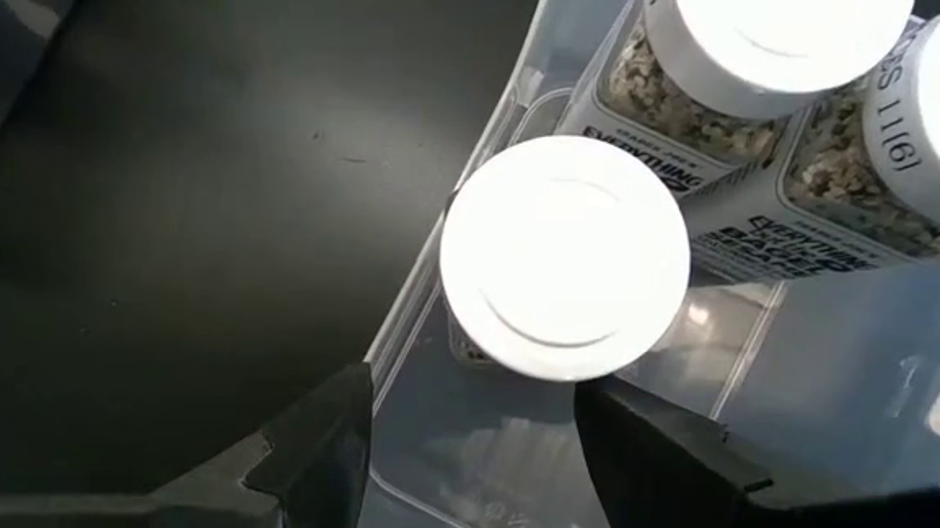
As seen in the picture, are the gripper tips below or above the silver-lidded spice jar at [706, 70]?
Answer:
below
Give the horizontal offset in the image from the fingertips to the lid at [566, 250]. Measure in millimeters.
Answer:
right by 14
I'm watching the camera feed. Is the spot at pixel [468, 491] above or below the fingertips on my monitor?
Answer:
below
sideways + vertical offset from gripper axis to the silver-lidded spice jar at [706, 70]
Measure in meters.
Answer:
right by 0.042, up by 0.061
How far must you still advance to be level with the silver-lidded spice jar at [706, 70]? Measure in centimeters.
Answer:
1.2
